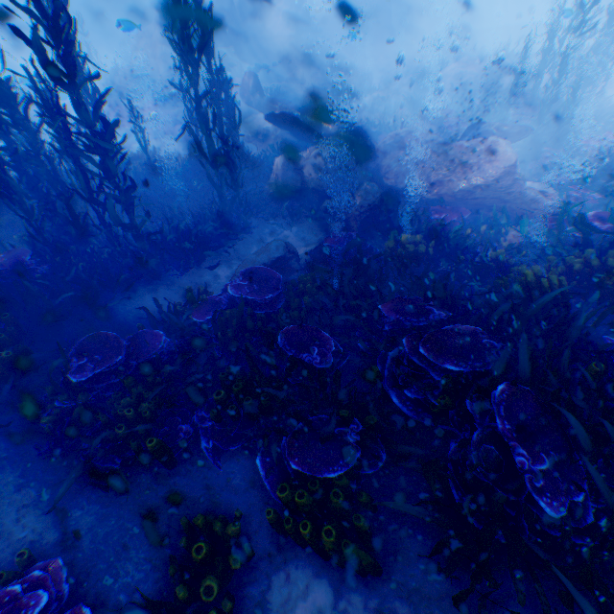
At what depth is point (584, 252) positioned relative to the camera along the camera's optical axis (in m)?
5.09

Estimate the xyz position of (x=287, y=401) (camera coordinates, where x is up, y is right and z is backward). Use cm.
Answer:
(-131, -27, -425)

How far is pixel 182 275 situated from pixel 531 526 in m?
7.94

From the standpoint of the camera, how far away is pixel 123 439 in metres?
4.38

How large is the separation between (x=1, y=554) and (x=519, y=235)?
11.2m

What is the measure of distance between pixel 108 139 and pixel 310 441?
668cm

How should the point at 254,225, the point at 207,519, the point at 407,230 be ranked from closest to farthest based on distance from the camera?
1. the point at 207,519
2. the point at 407,230
3. the point at 254,225

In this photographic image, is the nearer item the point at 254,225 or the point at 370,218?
the point at 370,218

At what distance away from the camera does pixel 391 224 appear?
887cm

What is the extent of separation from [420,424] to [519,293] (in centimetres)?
255

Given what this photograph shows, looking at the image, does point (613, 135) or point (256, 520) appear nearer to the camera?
point (256, 520)

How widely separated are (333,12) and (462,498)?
2133 inches

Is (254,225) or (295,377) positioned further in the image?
(254,225)

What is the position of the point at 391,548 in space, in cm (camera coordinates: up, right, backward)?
(-254, 89, -323)

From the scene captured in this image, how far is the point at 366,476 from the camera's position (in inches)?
153

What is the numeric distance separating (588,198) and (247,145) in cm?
2158

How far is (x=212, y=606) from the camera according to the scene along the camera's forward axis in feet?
10.6

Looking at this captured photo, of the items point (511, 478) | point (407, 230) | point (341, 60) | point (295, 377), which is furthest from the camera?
point (341, 60)

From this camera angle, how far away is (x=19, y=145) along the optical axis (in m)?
6.51

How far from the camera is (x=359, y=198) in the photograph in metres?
9.23

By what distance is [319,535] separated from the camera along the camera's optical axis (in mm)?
3066

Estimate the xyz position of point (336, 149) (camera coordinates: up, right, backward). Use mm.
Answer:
(5550, 1029, -10797)

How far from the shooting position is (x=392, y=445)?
12.7ft
